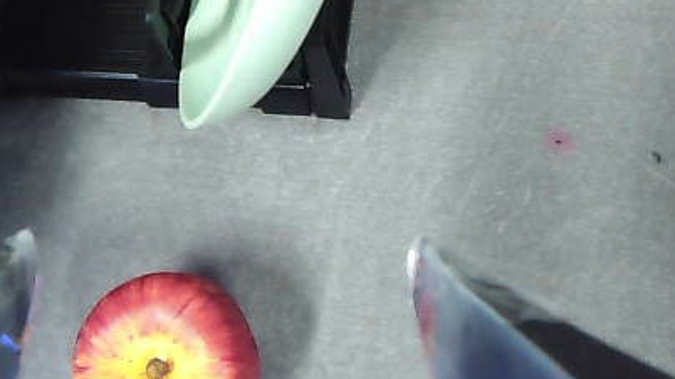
teleop check: sideways distance from claw to the apple at (167, 366) (millimeters)? Answer in JSON. Use signs: + is left.

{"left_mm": 22}

how far forward must the claw go to be level with the apple at (167, 366)
Use millimeters. Answer in JSON.

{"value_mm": 112}

In the gripper's frame of reference, is the apple at (167, 366) up or down from the jaws' axis, and how much (millimeters)? Answer in JSON. Use signs: + is down.

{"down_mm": 116}

